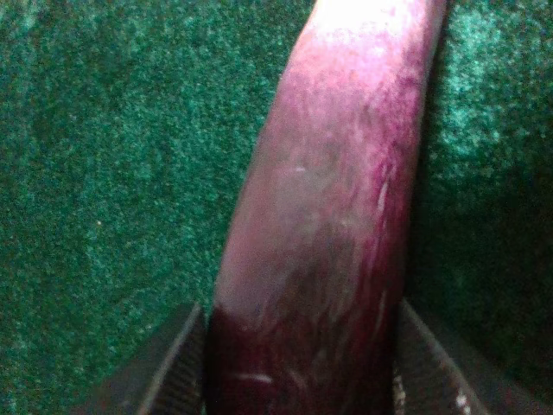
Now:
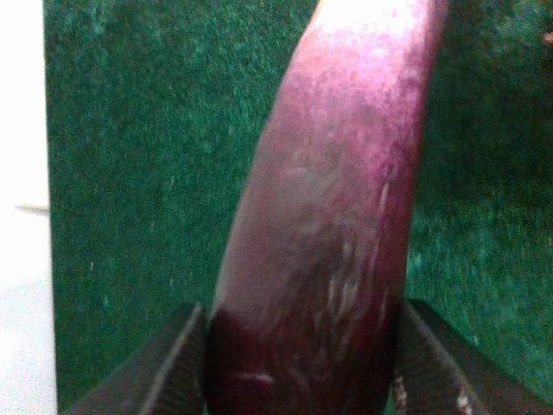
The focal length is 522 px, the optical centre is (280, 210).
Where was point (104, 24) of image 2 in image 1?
[35, 14]
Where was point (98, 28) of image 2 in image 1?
[30, 19]
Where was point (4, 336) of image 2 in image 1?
out of view
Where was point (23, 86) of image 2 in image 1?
out of view
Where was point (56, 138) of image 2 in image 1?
out of view
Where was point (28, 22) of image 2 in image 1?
out of view
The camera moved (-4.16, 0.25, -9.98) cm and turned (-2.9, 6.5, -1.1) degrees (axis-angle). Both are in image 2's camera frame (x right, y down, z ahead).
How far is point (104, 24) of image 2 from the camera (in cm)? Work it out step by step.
Match in image 1: (35, 14)
Lens distortion: small
Without the rotation = (35, 14) rotated by (2.9, -6.5, 1.1) degrees = (-44, -36)
Shift in x = -44 − 104 = -148 px
Pixels from centre = -44 − 280 = -324 px
Depth = (focal length × move right − pixels from centre × move ahead) / shift = (522 × (-4.16) − (-324) × (-9.98)) / (-148) = (-2171.52 − 3233.52) / (-148) = -5405.04 / (-148) = 36.5 cm
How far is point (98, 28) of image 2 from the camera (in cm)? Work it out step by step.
Match in image 1: (30, 19)
Lens distortion: small
Without the rotation = (30, 19) rotated by (2.9, -6.5, 1.1) degrees = (-49, -31)
Shift in x = -49 − 98 = -147 px
Pixels from centre = -49 − 280 = -329 px
Depth = (focal length × move right − pixels from centre × move ahead) / shift = (522 × (-4.16) − (-329) × (-9.98)) / (-147) = (-2171.52 − 3283.42) / (-147) = -5454.94 / (-147) = 37.1 cm
